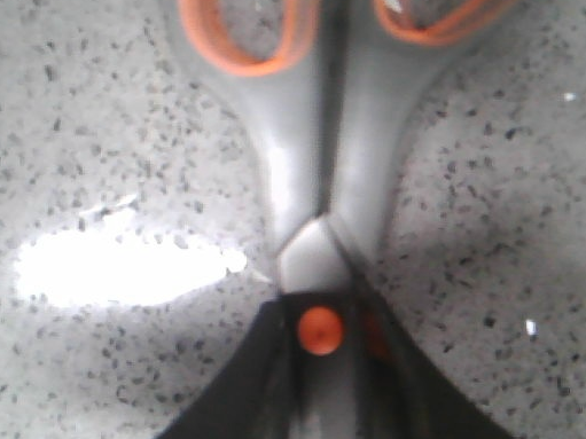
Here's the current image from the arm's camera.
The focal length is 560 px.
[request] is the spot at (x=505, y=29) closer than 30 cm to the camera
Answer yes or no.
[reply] Yes.
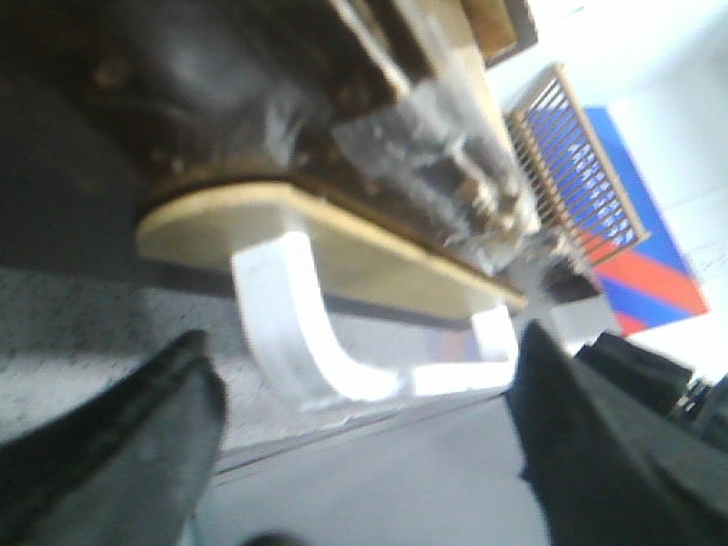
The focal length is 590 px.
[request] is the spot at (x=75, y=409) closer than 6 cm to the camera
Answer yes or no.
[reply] No.
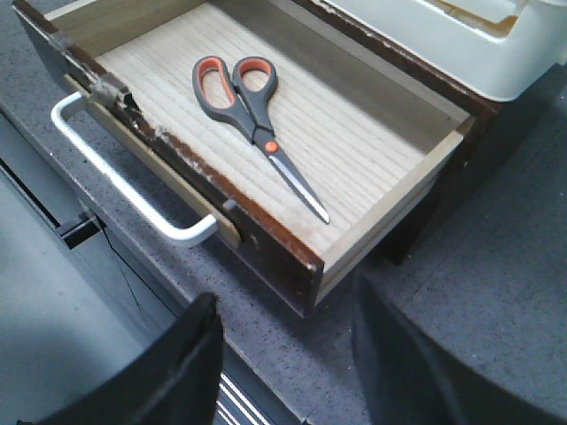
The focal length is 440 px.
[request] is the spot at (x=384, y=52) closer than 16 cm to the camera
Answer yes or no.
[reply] No.
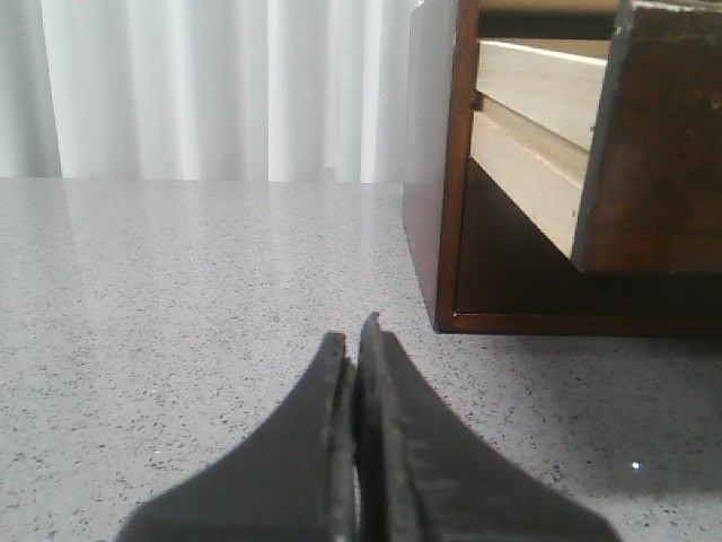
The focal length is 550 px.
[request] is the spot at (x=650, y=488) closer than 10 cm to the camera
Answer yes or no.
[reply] No.
